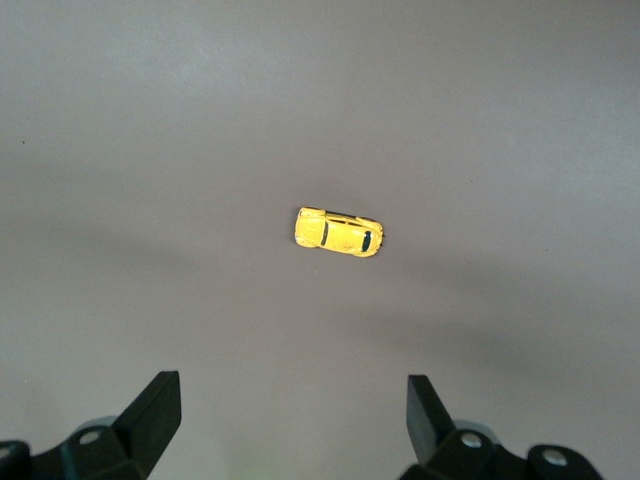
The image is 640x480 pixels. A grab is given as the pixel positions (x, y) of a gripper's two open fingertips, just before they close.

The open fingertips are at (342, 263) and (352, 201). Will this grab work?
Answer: Yes

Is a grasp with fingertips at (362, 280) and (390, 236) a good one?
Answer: No

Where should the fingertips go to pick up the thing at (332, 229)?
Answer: [[334, 254], [343, 206]]

